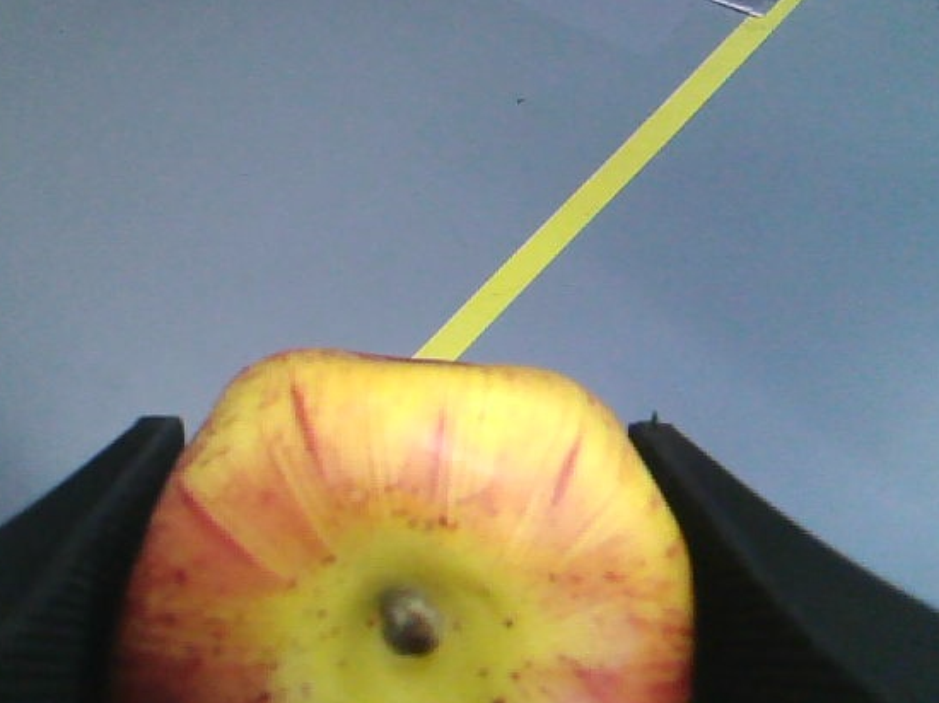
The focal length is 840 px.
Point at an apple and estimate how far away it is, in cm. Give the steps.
Location: (383, 531)
Edges: (149, 528), (676, 528)
Apparent size = 676 − 149 = 527 px
True size ≈ 5.9 cm
Distance from the camera = focal length × true size / apparent size = 840 × 5.9 / 527 = 9.4 cm
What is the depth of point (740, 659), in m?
0.082
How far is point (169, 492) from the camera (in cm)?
9.5
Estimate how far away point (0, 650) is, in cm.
6.4
